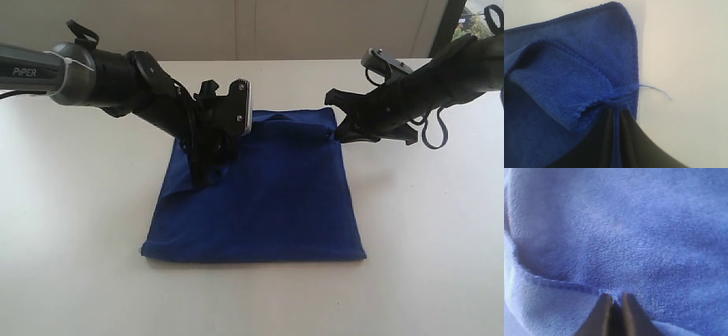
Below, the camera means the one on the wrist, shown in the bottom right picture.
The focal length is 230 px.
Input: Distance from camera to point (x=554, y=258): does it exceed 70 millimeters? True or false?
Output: true
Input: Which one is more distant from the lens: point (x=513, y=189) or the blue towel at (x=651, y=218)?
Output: point (x=513, y=189)
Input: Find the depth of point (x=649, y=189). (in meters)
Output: 0.139 meters
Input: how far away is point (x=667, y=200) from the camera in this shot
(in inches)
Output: 5.3 inches
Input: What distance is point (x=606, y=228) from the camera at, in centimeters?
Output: 14.6 centimeters
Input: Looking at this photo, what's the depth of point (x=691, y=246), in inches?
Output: 5.0 inches
